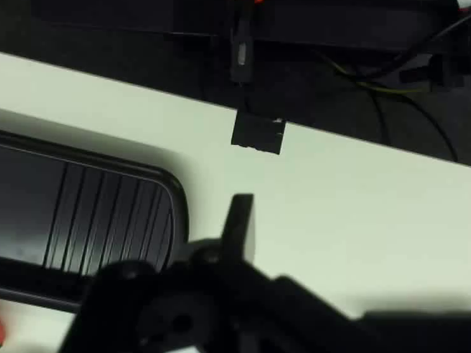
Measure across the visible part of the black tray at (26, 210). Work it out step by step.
Actual size ≈ 15.7 cm
Edge pixels: (23, 302), (60, 145)
Size in the image = √((60 - 23)² + (302 - 145)²) = 161 px
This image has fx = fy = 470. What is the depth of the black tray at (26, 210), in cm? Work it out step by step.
Depth = focal length × actual size / size in the image = 470 × 15.7 / 161 = 45.8 cm
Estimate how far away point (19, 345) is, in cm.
48.5
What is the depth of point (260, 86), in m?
1.26
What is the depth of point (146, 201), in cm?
47.1
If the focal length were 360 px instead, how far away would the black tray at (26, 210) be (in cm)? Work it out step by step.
Depth = focal length × actual size / size in the image = 360 × 15.7 / 161 = 35.1 cm
